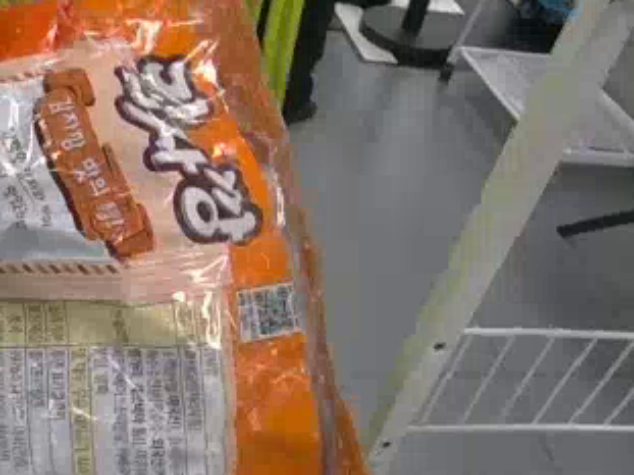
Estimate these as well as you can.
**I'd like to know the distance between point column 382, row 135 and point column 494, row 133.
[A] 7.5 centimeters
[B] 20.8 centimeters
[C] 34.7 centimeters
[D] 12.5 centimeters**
C

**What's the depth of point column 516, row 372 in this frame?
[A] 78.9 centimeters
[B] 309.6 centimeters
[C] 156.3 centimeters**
C

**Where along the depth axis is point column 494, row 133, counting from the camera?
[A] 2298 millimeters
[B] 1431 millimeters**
A

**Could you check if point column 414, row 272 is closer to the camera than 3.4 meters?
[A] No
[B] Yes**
B

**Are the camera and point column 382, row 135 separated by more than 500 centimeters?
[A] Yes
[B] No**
B

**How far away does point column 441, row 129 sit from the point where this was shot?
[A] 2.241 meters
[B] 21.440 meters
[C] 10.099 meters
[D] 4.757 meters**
A

